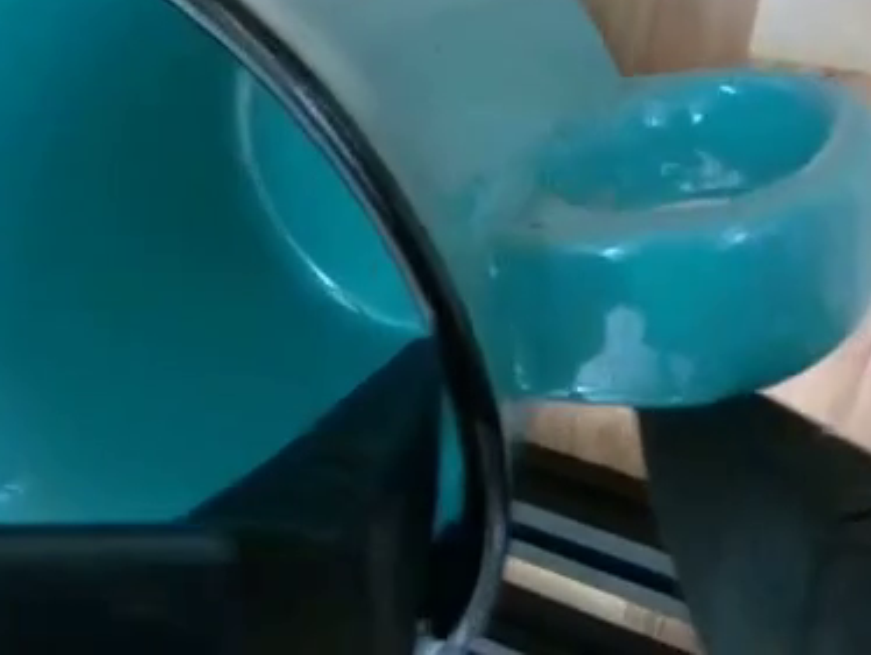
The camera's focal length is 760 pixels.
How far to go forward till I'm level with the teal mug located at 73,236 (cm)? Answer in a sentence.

The axial distance from the jaws to the teal mug located at 73,236 is 3.9 centimeters.

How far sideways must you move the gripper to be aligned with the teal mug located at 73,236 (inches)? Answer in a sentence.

Centering the tool tip on the teal mug located at 73,236 calls for a sideways translation of 3.4 inches left.

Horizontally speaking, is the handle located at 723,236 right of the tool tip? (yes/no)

yes

